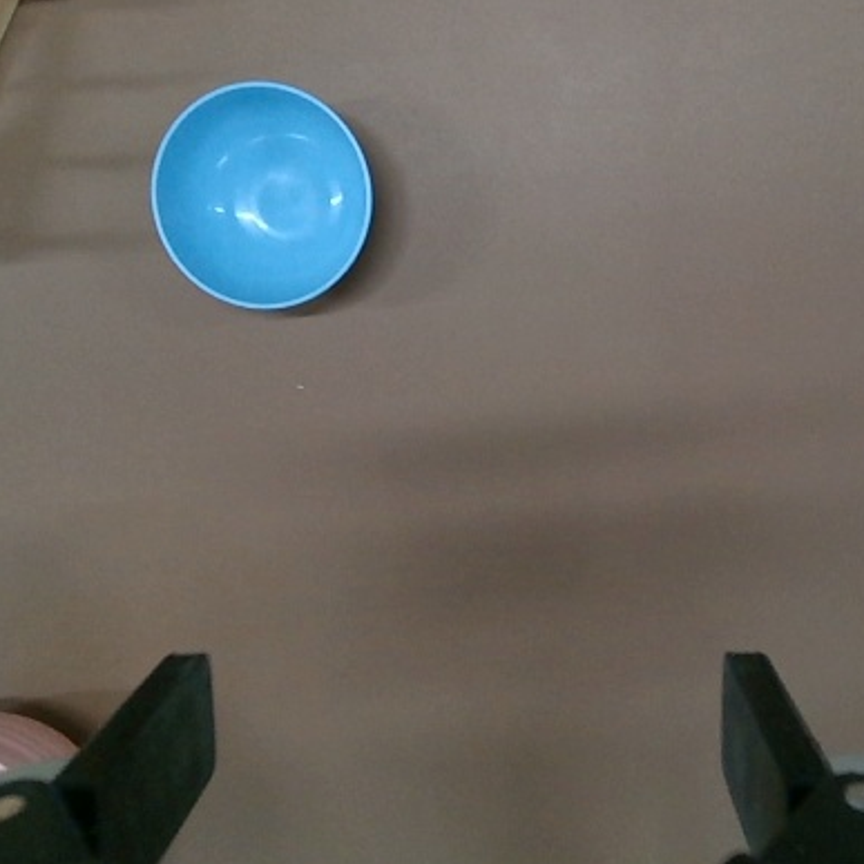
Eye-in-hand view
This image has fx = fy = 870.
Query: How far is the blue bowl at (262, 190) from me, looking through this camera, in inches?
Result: 21.8 in or so.
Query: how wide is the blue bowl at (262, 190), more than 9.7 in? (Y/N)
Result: N.
